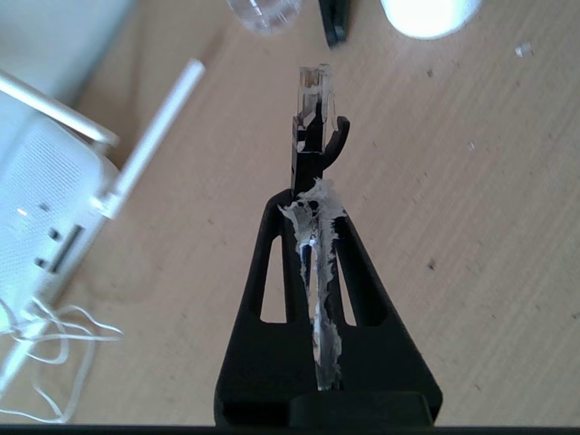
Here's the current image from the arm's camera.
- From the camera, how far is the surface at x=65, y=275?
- 394 millimeters
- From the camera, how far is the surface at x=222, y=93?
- 373 millimeters
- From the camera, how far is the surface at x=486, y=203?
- 291 millimeters
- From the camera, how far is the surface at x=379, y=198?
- 313 millimeters
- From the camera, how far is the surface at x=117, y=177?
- 388 millimeters
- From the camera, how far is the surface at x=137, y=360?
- 358 millimeters
